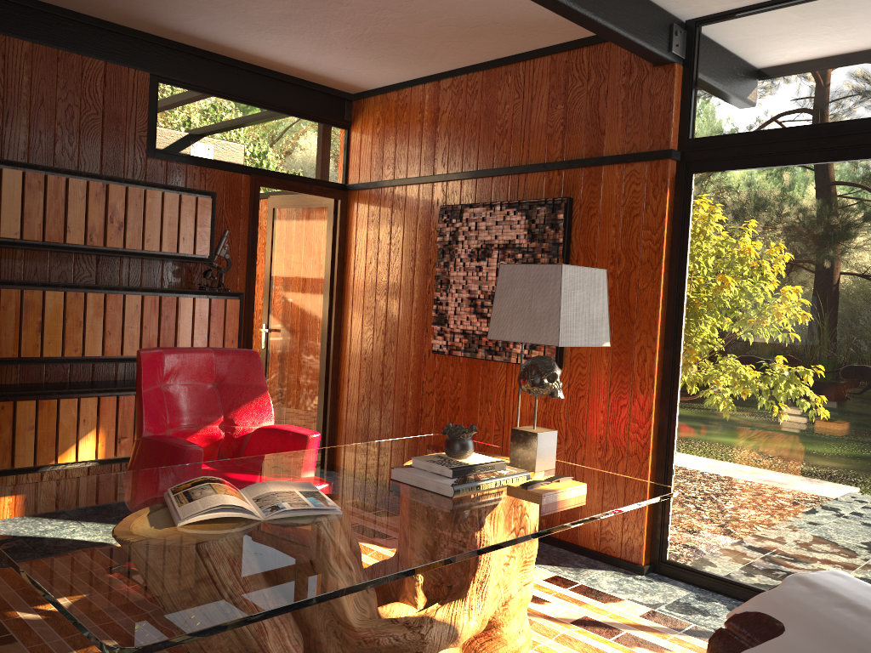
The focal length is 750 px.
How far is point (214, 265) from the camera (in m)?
4.188
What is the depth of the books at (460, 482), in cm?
246.9
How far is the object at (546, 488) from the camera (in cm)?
235.8
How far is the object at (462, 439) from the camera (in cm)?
249.8
